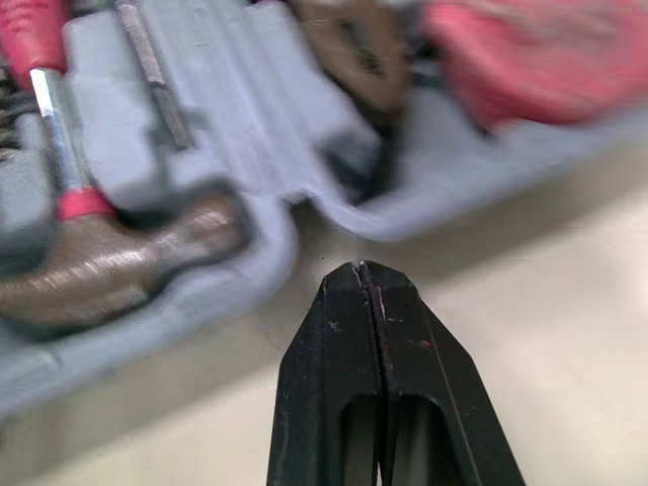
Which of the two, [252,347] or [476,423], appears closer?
[476,423]

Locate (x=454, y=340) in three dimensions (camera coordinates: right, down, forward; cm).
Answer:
(2.2, 1.7, 6.7)

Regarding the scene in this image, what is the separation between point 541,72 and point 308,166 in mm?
64

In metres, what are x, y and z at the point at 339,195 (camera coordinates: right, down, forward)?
(0.004, -0.012, 0.102)

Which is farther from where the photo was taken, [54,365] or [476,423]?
[54,365]

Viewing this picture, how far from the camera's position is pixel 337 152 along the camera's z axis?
107 millimetres

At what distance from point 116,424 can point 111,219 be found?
52 millimetres

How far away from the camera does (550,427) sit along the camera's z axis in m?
0.095

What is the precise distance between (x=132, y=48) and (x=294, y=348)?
0.364ft

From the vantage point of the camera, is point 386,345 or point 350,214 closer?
point 386,345

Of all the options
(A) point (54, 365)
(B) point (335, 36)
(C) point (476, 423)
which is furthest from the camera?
(B) point (335, 36)

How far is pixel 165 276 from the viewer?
9.6 cm

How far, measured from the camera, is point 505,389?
0.321 feet

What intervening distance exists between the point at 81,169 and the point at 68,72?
3.6cm

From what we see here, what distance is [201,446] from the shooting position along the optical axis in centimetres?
9.8

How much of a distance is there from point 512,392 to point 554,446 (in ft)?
0.048

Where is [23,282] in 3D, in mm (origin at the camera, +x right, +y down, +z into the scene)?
(-76, 10, 98)

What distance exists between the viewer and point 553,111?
0.097 metres

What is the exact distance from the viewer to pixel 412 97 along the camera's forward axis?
115mm

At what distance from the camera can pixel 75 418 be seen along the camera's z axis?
0.319 feet

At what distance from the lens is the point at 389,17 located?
0.119 meters

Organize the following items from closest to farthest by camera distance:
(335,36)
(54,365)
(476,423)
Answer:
(476,423), (54,365), (335,36)

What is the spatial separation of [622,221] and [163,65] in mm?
139
